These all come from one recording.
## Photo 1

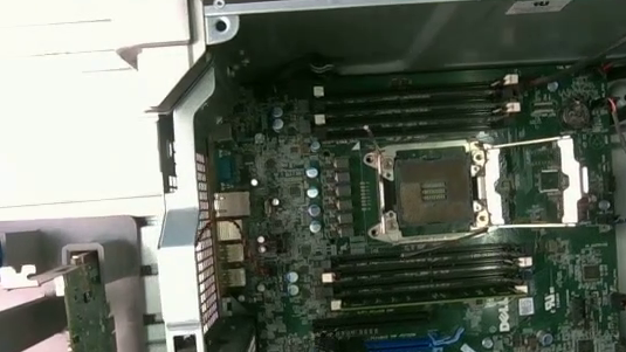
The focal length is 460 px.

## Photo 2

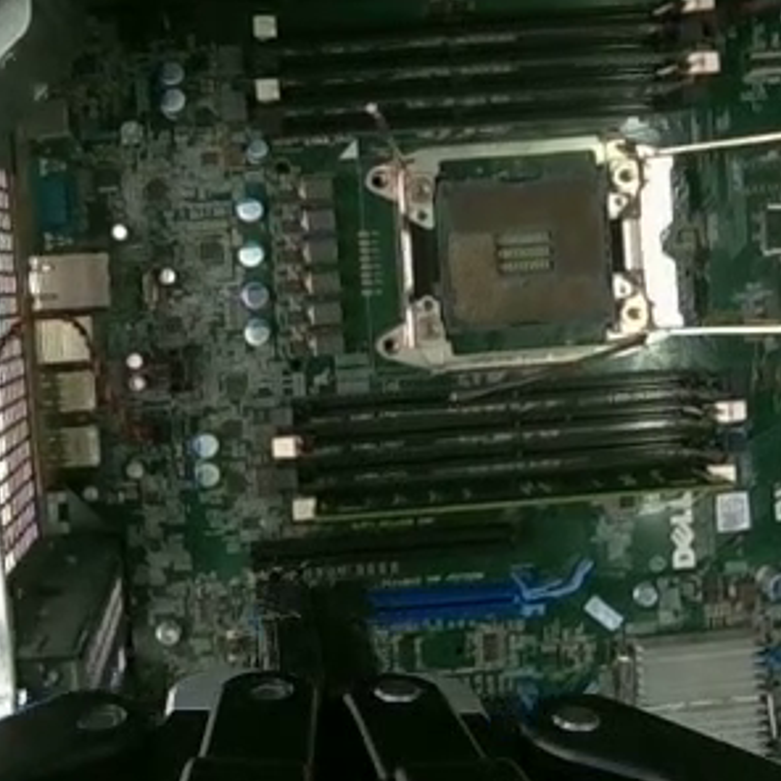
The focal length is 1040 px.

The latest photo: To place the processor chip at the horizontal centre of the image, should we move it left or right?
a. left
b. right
a
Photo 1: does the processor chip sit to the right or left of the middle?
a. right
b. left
a
